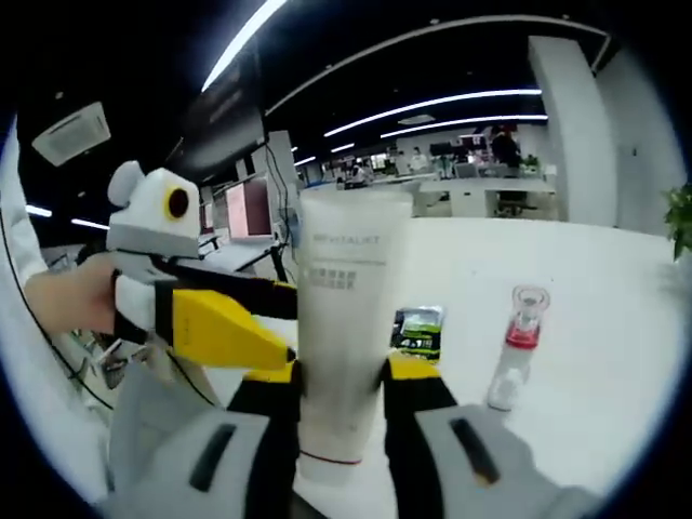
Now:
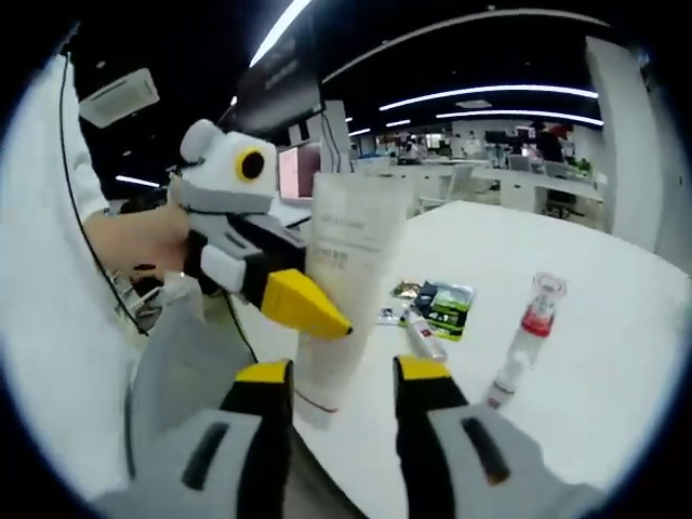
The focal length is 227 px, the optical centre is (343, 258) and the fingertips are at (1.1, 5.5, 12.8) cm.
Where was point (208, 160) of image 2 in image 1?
[133, 202]
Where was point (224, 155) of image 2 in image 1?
[149, 195]
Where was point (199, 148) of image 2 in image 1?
[125, 191]
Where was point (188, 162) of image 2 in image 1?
[117, 206]
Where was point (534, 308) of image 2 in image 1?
[517, 323]
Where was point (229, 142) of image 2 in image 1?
[153, 181]
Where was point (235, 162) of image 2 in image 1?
[160, 202]
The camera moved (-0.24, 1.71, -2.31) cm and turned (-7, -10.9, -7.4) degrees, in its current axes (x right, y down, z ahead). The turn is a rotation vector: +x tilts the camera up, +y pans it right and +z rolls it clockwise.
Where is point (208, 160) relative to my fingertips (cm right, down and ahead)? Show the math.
Match in image 1: (133, 202)
Lens distortion: too large to triangulate
Depth by eye ≈ 13.4 cm
Right of the camera ≈ -10.0 cm
Down from the camera ≈ -7.2 cm
From the fingertips = (right, down, depth) − fingertips = (-10.0, -7.2, 13.4) − (1.1, 5.5, 12.8) = (-11.1, -12.7, 0.6) cm
Would closing now pinch that exact spot? no
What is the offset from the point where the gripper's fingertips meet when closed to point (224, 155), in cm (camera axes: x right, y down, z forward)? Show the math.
Match in image 1: (149, 195)
Lens distortion: too large to triangulate
Depth by eye ≈ 13.5 cm
Right of the camera ≈ -8.6 cm
Down from the camera ≈ -7.4 cm
From the fingertips = (right, down, depth) − fingertips = (-8.6, -7.4, 13.5) − (1.1, 5.5, 12.8) = (-9.7, -12.9, 0.7) cm
Would closing now pinch that exact spot? no
